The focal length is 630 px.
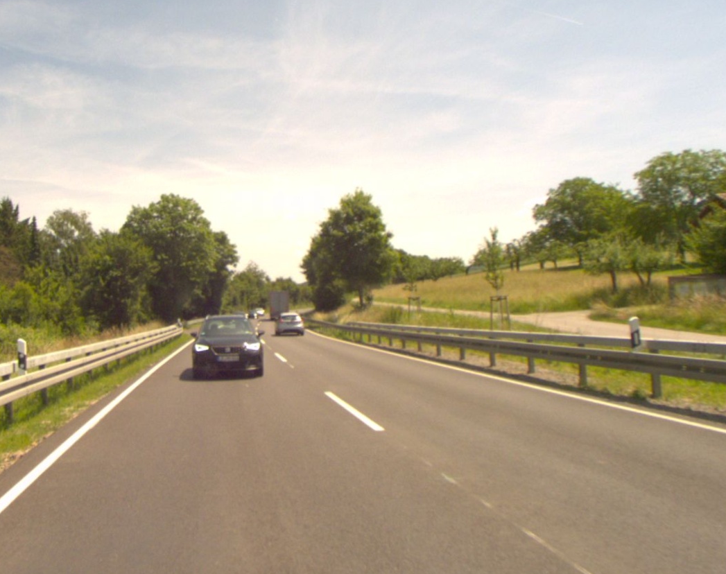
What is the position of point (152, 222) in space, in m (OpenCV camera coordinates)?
(-23.35, -7.19, 66.06)

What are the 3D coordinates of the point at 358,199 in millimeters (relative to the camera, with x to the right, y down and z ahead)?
(-1215, -7371, 55813)

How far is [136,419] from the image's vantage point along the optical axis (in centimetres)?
959

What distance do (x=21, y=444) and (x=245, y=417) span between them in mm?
3527

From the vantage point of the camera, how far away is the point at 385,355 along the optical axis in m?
22.8

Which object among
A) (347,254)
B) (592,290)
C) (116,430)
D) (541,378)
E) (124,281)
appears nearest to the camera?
(116,430)

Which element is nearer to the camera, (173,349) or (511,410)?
(511,410)

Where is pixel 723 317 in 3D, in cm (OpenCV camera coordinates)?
(1299, 130, 2801)

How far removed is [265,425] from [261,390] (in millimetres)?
4204

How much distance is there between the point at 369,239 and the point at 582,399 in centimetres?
4226

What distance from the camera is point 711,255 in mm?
34300

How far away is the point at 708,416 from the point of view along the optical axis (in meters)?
10.6

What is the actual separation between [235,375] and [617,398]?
871 cm

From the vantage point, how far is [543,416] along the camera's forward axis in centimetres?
1037

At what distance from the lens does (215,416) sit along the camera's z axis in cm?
1001

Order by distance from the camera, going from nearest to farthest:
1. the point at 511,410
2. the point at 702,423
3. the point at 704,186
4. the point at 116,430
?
the point at 116,430 → the point at 702,423 → the point at 511,410 → the point at 704,186

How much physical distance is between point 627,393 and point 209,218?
59.4 m

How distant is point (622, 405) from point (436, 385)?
148 inches

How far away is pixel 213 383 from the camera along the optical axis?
14698 mm

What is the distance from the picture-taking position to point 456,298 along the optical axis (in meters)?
61.2

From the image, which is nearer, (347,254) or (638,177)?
(347,254)

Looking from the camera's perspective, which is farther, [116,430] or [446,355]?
[446,355]

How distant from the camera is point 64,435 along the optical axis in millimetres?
8187
